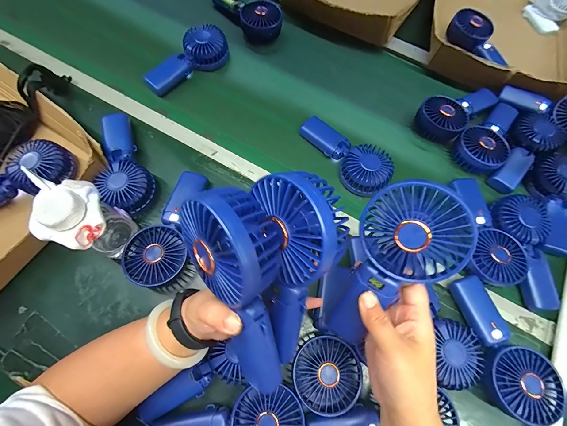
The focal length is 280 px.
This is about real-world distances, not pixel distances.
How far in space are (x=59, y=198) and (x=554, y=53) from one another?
0.963 m

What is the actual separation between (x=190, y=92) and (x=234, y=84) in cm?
8.9

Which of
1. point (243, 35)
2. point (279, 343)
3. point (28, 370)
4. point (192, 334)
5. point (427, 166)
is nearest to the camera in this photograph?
point (279, 343)

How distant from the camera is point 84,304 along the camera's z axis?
1.313 feet

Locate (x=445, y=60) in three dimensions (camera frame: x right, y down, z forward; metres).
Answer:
(0.328, -0.308, 0.559)

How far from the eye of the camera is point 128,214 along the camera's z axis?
16.03 inches

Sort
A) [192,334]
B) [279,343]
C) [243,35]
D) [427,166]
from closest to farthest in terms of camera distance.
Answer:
[279,343] < [192,334] < [427,166] < [243,35]

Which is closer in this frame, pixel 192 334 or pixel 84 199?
pixel 192 334

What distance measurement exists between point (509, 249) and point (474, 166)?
15.3 centimetres

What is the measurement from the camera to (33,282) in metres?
0.407

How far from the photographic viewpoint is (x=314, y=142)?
50.3 centimetres

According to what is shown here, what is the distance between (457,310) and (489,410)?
0.134m

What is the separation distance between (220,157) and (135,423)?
1.326 feet

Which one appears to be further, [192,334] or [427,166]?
[427,166]

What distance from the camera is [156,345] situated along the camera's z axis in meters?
0.285

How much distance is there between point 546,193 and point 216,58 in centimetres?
65.6

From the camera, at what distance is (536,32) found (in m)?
0.642

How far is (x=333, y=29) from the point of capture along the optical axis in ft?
1.933

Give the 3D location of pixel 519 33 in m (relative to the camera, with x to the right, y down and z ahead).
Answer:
(0.540, -0.411, 0.632)

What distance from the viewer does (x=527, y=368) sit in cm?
35.7

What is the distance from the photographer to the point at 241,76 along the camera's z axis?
1.904ft

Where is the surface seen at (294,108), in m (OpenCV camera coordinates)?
(0.024, -0.218, 0.575)

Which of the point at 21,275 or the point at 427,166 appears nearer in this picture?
the point at 21,275
